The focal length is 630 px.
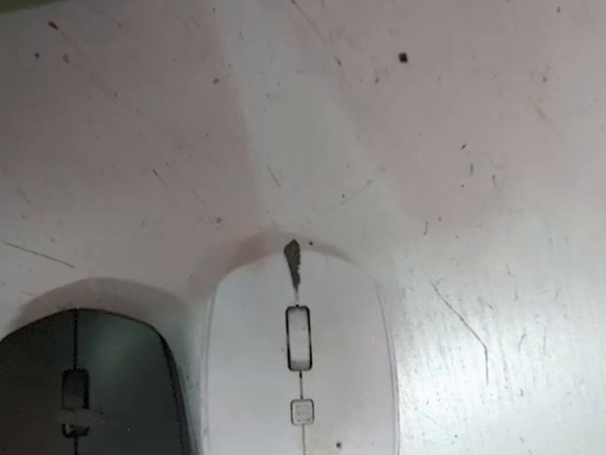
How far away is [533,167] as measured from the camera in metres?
0.20

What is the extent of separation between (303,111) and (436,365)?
0.284 feet

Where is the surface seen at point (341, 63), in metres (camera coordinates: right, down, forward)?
(0.012, -0.045, 0.197)

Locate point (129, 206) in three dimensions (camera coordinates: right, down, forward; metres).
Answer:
(-0.052, -0.005, 0.196)

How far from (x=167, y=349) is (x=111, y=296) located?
0.03 meters

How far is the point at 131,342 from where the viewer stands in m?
0.18

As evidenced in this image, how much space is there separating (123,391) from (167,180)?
60 millimetres

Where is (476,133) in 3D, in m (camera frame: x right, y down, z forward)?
(0.055, -0.027, 0.199)

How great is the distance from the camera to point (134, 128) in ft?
0.64

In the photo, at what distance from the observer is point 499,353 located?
0.20 m

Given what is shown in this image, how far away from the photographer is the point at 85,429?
6.85 inches

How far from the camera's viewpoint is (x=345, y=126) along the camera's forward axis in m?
0.20

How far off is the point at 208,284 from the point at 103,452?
0.06 metres

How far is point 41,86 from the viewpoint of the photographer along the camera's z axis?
0.19m

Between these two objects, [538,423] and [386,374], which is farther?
[538,423]

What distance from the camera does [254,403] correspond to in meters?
0.18

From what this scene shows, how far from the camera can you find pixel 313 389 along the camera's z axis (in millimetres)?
177

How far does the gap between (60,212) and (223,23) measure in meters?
0.07

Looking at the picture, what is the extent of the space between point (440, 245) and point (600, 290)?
2.25 inches

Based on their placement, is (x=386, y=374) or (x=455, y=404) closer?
(x=386, y=374)
